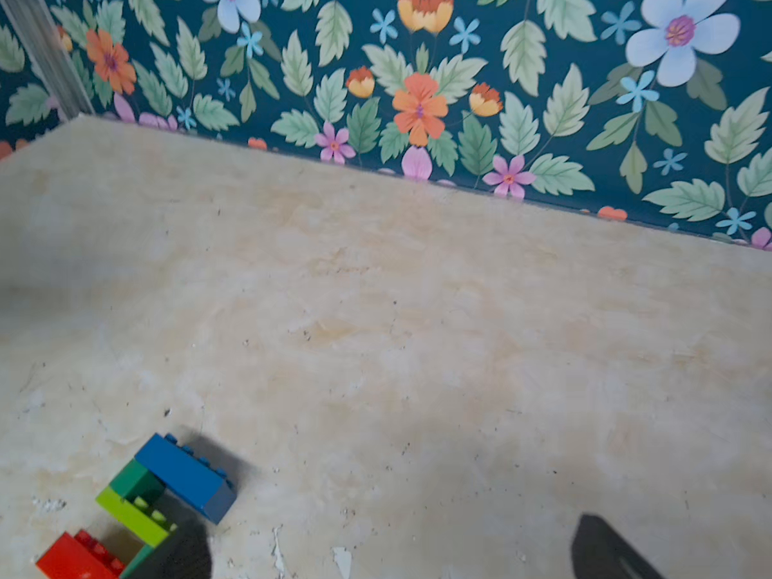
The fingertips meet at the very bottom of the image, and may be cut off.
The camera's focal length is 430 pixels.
Operator: What distance lies between the blue brick and the tips of the gripper (centimetres)? Just the number.
Robot: 22.6
